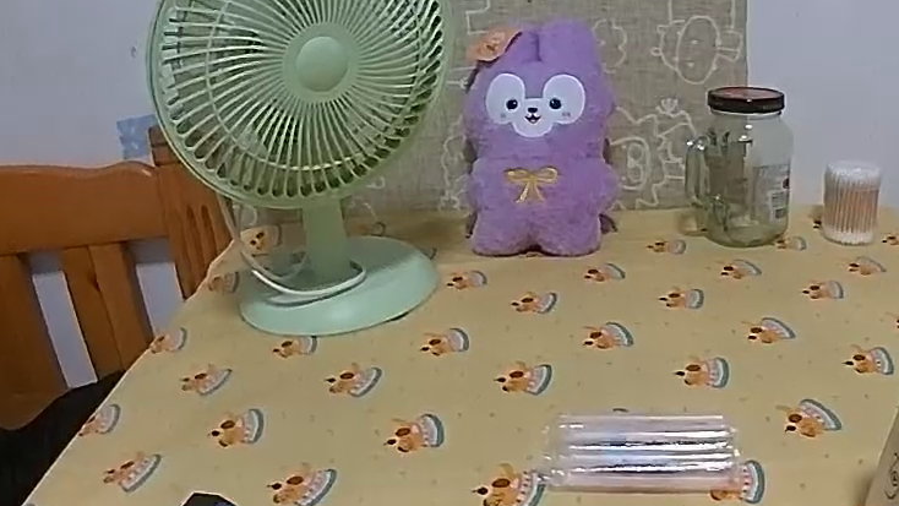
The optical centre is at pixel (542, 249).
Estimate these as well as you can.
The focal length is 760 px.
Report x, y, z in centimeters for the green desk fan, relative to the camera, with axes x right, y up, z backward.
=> (-16.5, 16.2, -44.8)
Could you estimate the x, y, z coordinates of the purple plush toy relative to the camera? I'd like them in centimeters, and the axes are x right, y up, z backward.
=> (-1.7, 16.5, -67.8)
